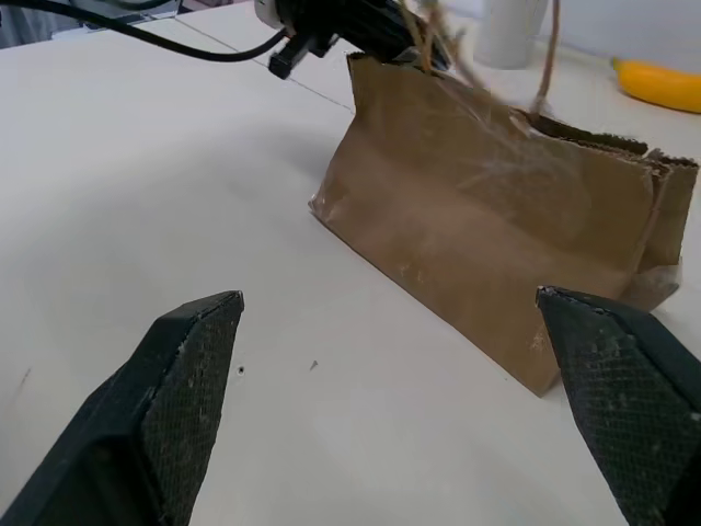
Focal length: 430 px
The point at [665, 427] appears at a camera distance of 2.4 inches.
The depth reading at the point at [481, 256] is 9.4 inches.
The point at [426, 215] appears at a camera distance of 10.4 inches.
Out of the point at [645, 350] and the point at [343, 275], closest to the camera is the point at [645, 350].
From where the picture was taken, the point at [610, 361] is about 2.9 inches away.
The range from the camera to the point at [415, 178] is 10.7 inches.
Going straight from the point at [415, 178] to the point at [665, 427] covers 8.8 inches.
